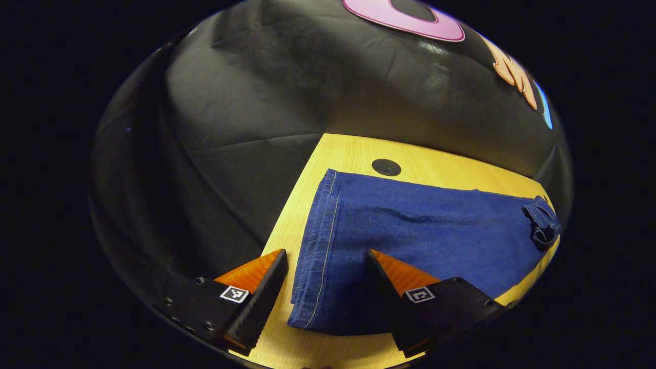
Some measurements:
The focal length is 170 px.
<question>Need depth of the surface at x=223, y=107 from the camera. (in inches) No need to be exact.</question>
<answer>10 in</answer>
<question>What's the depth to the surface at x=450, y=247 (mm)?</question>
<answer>139 mm</answer>
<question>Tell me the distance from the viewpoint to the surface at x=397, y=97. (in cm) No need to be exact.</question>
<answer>26 cm</answer>
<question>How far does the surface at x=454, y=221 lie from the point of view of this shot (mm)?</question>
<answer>168 mm</answer>
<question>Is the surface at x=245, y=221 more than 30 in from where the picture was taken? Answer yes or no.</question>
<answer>no</answer>
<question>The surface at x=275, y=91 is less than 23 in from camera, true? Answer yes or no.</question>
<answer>yes</answer>
